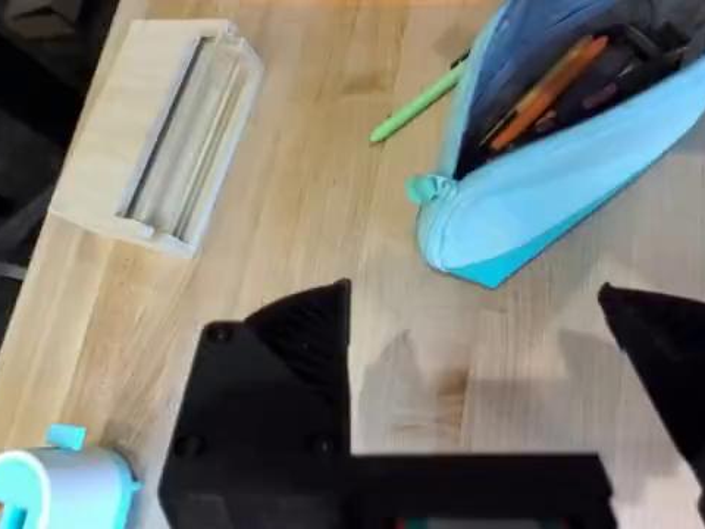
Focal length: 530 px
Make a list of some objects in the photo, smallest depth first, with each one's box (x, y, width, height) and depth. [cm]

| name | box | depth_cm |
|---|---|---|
| orange pen | [489, 35, 119, 118] | 36.5 |
| green pen | [370, 60, 97, 83] | 41.3 |
| wooden box | [50, 21, 211, 236] | 42.5 |

